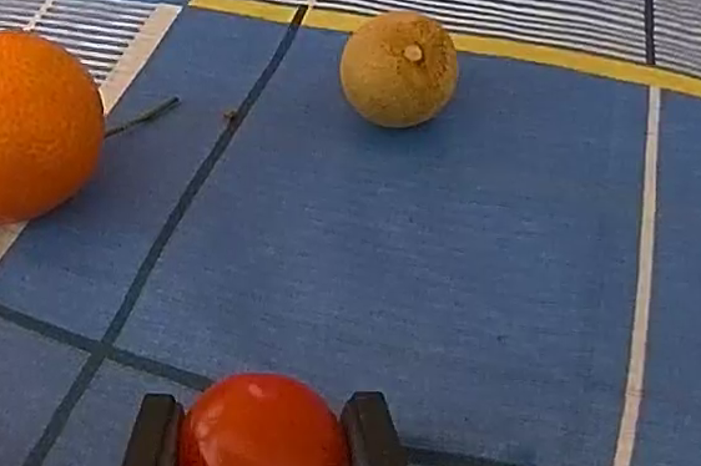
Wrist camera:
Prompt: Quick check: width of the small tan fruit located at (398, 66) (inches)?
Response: 1.0 inches wide.

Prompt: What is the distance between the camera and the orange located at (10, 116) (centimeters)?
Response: I'd estimate 14.4 centimeters.

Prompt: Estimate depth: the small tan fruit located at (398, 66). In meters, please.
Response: That's 0.158 meters.

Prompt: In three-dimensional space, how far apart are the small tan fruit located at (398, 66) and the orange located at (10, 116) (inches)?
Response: My estimate is 3.2 inches.

